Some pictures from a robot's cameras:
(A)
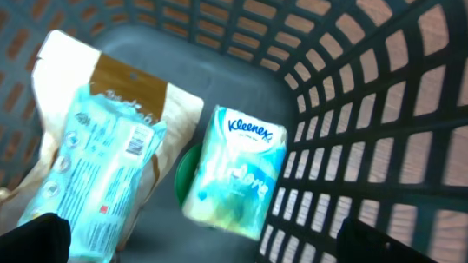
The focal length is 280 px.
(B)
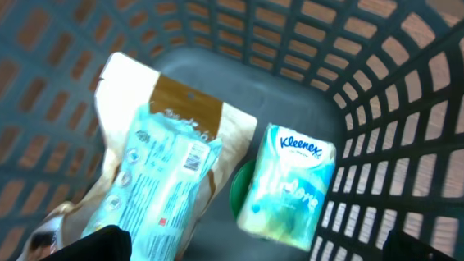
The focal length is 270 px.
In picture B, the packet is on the left.
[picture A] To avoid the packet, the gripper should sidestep right.
